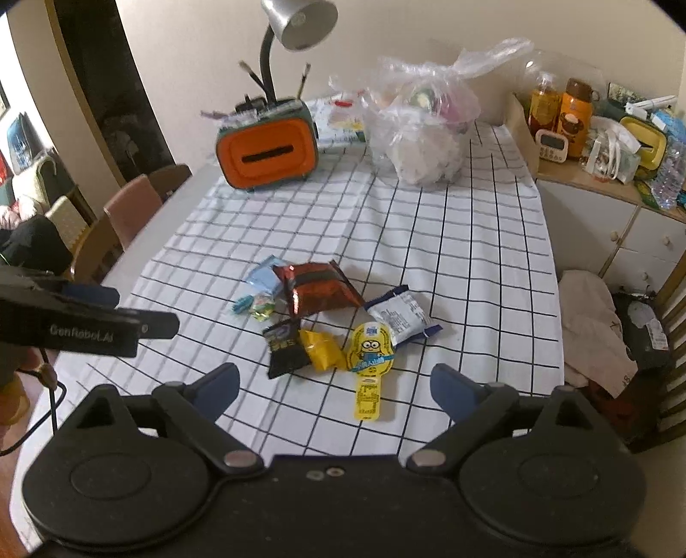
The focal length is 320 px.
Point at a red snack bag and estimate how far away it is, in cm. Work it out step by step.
Location: (313, 287)
Opposite edges: (314, 262), (322, 310)
Span in pixels = √((322 - 314)² + (310 - 262)²) = 49 px
Physical span ≈ 6.1 cm
Distance from the camera = focal length · physical span / span in pixels = 320 · 6.1 / 49 = 39.8 cm
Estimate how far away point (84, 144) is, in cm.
141.6
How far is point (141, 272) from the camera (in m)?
0.524
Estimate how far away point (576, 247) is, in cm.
61.4
